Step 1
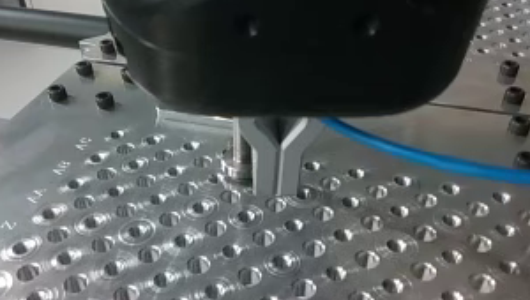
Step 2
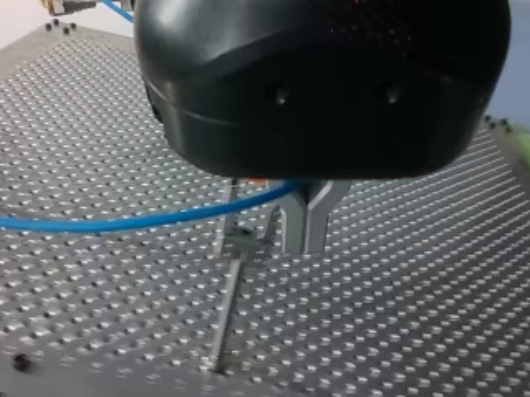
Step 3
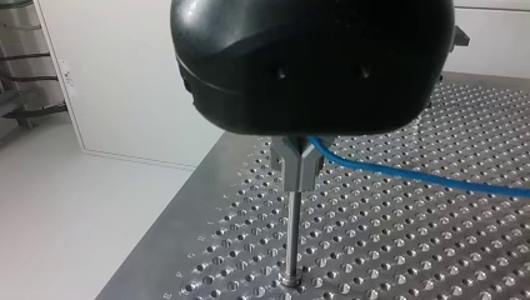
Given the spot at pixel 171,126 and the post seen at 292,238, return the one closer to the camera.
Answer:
The post seen at 292,238
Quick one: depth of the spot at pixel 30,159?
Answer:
64.8 inches
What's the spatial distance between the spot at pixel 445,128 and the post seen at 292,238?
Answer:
13.1 inches
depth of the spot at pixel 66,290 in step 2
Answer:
15.7 inches
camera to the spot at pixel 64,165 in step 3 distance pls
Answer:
63.3 inches
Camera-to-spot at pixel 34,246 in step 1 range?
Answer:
8.0 inches
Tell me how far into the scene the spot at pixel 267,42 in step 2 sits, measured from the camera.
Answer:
2.9 inches
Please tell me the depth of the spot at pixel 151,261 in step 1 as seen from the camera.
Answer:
8.0 inches
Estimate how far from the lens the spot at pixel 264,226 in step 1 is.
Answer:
8.6 inches
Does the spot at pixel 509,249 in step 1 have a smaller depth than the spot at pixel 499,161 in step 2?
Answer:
Yes
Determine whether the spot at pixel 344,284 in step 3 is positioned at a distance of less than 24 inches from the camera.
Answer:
Yes
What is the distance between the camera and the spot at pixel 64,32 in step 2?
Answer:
33.4 inches
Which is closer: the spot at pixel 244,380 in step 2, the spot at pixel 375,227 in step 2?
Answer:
The spot at pixel 244,380 in step 2
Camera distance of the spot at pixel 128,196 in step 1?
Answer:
9.1 inches
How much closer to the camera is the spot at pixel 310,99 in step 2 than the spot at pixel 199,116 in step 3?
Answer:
52.8 inches
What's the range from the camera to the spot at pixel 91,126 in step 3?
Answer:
62.4 inches
